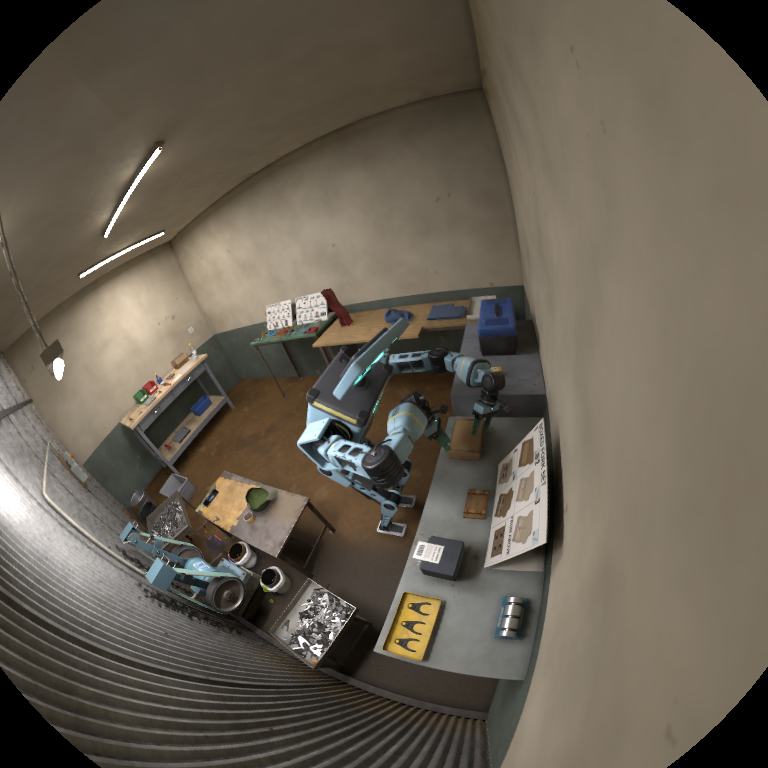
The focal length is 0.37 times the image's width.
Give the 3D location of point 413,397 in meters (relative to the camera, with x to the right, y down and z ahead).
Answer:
(0.101, 0.046, 0.979)

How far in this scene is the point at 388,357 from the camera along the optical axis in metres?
1.35

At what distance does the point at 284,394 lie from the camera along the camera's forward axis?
11.872 feet

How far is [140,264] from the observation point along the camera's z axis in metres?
2.69

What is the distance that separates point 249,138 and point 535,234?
1.88m

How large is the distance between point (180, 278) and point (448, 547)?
4.60m

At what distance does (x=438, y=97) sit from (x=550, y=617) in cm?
286.6

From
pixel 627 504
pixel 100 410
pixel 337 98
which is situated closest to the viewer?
pixel 627 504

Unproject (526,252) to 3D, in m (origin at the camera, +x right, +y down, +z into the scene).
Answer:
(0.889, -0.821, 1.513)

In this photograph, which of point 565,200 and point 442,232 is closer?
point 565,200

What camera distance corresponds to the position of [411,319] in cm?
236.2

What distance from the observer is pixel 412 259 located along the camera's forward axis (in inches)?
93.07

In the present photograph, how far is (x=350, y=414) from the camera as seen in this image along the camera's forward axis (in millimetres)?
1019

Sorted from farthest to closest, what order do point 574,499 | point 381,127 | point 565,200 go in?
point 381,127 → point 574,499 → point 565,200

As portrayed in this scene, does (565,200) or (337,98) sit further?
(337,98)

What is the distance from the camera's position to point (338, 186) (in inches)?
82.68

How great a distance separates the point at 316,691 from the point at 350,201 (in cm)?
326.4

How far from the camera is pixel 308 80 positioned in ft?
2.67

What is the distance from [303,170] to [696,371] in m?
2.92

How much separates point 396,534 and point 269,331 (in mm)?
2592

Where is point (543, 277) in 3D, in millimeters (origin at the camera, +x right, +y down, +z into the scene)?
(641, -428, 978)

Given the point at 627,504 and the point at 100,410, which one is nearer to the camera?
the point at 627,504

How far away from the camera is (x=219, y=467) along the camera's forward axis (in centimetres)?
276.7
